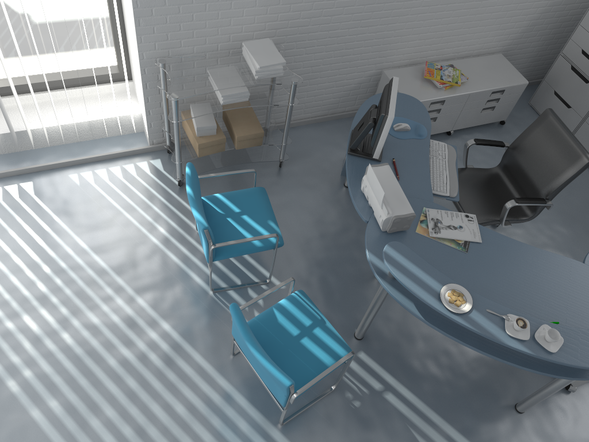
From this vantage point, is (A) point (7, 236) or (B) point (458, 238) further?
(A) point (7, 236)

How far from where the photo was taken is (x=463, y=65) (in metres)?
4.38

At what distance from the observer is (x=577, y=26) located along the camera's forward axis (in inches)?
171

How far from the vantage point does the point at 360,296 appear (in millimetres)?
3422

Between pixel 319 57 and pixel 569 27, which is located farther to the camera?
pixel 569 27

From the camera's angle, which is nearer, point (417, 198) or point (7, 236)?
point (417, 198)

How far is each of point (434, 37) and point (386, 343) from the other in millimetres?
2526

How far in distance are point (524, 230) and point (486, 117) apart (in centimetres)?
115

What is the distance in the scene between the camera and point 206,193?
149 inches

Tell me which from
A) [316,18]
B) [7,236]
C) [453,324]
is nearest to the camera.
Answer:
[453,324]

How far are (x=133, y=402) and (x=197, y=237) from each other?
1156 millimetres

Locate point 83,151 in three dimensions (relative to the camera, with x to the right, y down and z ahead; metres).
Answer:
(-1.59, -0.53, 3.85)

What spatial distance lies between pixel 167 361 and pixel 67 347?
1.90 feet

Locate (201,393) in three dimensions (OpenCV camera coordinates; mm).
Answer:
(-528, 979, 2898)

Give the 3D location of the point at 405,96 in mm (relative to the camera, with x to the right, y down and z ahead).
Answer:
(773, -870, 3563)

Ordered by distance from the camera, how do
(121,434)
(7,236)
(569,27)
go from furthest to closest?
(569,27)
(7,236)
(121,434)

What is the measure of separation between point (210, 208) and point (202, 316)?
0.68 m

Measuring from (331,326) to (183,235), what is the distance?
128 cm

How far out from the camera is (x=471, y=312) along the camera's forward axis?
7.89 ft

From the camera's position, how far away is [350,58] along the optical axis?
4.01 m

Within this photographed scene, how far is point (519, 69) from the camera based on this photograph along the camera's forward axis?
4.95 metres

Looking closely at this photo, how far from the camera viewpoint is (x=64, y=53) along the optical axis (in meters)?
3.72

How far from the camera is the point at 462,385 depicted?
3.14 m
